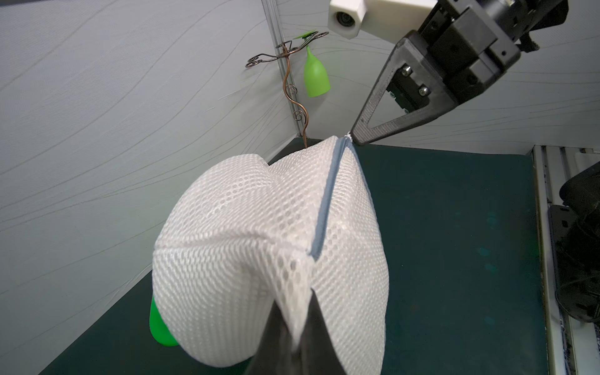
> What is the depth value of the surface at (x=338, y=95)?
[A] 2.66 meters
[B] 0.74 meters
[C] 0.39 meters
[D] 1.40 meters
[B] 0.74 meters
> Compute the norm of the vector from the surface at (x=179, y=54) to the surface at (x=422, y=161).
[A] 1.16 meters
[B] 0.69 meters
[B] 0.69 meters
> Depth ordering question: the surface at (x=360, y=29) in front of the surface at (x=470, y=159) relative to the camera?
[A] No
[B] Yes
[B] Yes
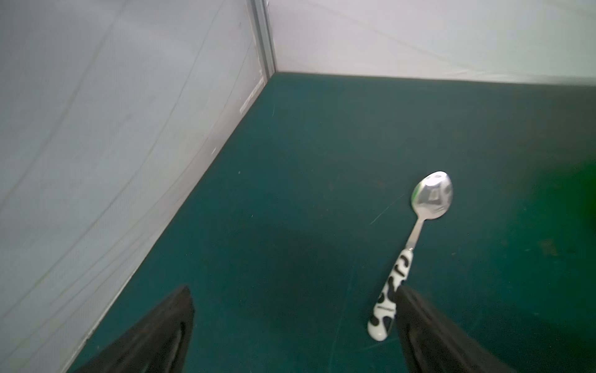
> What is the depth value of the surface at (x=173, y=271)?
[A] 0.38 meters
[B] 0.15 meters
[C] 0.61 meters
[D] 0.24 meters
[D] 0.24 meters
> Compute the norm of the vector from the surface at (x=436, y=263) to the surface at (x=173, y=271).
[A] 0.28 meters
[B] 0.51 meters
[A] 0.28 meters
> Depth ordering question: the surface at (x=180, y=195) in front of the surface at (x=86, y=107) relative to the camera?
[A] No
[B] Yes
[A] No
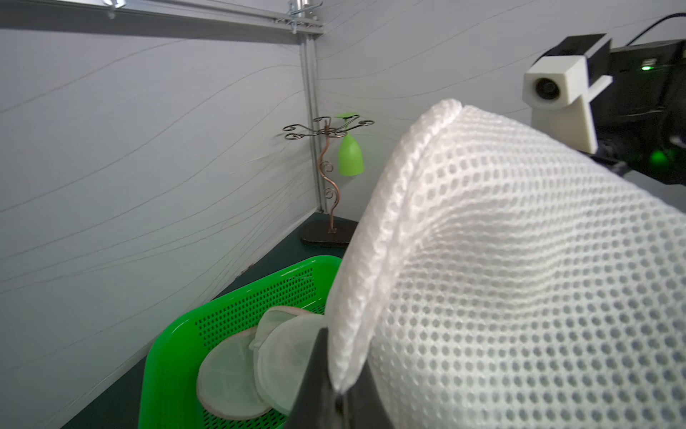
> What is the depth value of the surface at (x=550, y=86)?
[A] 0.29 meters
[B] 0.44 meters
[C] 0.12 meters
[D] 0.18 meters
[D] 0.18 meters
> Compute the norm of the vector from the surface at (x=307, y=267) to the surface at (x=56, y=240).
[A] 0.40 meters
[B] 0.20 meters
[A] 0.40 meters
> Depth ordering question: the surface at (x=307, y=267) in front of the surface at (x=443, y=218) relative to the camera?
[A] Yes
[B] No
[B] No
